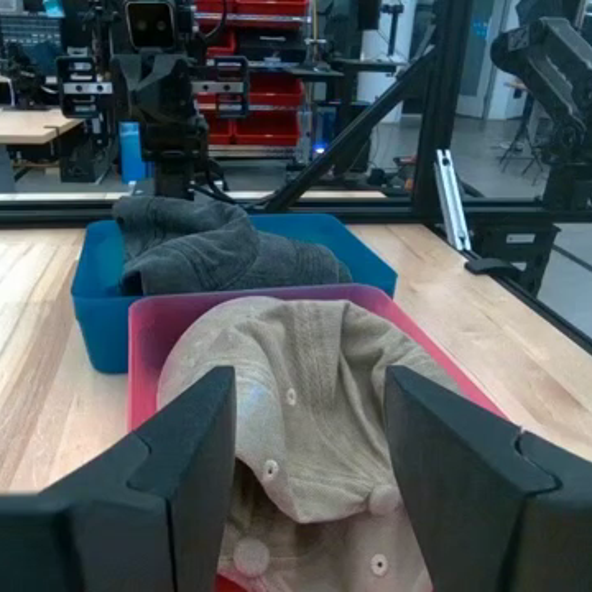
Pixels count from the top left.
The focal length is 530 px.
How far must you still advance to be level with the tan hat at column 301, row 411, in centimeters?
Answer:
Approx. 13.5 centimeters.
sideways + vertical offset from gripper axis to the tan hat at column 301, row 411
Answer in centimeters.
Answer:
0.8 centimeters to the right; 8.8 centimeters down.
